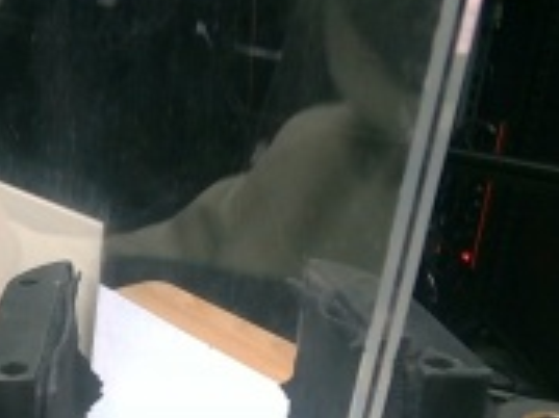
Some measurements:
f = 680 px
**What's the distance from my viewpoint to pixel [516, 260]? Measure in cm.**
201.2 cm

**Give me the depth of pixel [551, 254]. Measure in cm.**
190.2 cm

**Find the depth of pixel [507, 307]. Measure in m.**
2.029 m

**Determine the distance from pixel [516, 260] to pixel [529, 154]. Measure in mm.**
293 mm

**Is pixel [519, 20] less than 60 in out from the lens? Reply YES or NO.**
NO

